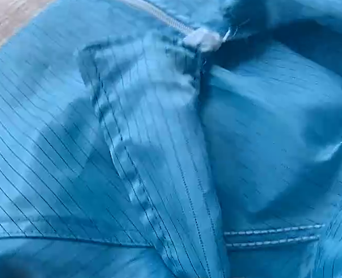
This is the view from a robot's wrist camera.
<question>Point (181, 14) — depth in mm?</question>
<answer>Around 185 millimetres.</answer>
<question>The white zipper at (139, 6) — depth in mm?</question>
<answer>Around 197 millimetres.</answer>
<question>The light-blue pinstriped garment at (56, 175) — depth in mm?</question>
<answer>Around 141 millimetres.</answer>
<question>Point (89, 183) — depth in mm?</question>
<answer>Around 143 millimetres.</answer>
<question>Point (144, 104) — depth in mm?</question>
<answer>Around 143 millimetres.</answer>
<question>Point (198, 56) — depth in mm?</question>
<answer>Around 164 millimetres.</answer>
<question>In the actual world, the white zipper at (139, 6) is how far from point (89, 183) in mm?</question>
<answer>Somewhere around 120 millimetres.</answer>
